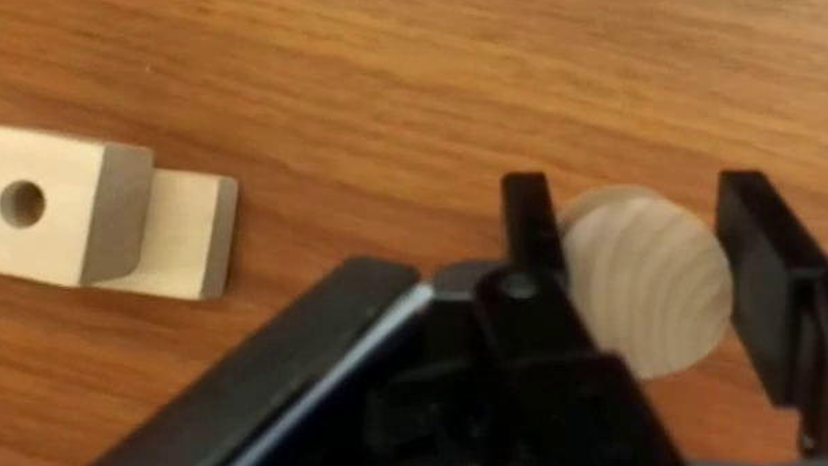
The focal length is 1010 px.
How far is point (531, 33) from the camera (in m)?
0.258
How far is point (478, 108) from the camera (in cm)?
26.0
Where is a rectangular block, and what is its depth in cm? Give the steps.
Location: (51, 199)
Edges: (37, 280), (61, 134)
Size in the image = sqrt((61 - 37)^2 + (280 - 134)^2) = 148 px
Physical size: about 3.2 cm
Distance from the camera = focal length * physical size / size in the image = 1010 * 3.2 / 148 = 21.8 cm
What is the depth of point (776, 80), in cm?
25.1
